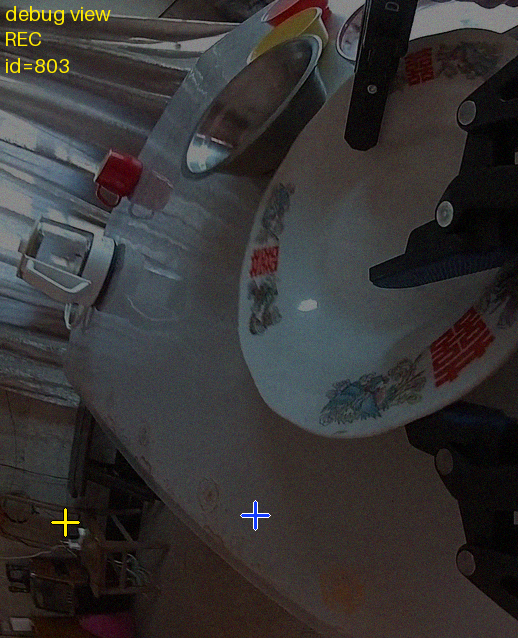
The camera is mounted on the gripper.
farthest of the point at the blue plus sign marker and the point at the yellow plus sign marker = The point at the yellow plus sign marker
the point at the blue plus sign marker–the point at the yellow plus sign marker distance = 2.060 m
